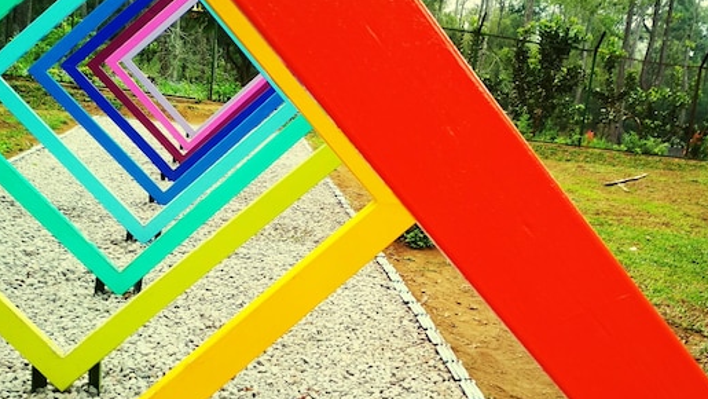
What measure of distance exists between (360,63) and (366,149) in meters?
0.07

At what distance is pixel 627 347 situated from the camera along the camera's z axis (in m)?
0.55

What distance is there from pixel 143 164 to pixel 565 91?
32.4 feet

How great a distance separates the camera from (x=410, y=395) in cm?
273

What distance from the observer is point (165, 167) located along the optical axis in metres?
5.44

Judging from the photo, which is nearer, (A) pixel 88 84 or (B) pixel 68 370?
(B) pixel 68 370

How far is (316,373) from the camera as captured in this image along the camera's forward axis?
286 cm

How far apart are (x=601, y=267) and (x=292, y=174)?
1.31 meters

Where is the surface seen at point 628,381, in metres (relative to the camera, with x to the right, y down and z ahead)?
(0.23, 0.16, 0.55)

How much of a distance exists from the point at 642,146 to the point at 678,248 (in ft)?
31.2

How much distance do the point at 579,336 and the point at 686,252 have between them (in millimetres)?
6370

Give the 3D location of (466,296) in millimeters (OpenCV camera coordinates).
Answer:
(766, 658, 4401)

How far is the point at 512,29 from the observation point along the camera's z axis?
45.1 metres

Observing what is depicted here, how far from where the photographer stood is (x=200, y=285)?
3.86 meters

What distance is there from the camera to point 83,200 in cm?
569

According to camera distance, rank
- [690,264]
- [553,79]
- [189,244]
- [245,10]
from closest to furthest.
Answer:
[245,10] < [189,244] < [690,264] < [553,79]

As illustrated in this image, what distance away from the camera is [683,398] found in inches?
21.8

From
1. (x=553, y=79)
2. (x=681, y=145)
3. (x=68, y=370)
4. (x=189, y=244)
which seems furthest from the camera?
(x=681, y=145)

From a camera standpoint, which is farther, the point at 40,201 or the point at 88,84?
the point at 88,84

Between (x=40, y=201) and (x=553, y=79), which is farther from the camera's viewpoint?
(x=553, y=79)

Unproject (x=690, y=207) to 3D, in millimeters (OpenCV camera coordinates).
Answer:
(4644, 103, 8830)

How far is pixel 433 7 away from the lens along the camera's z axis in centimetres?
3412

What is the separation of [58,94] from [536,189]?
4215 millimetres
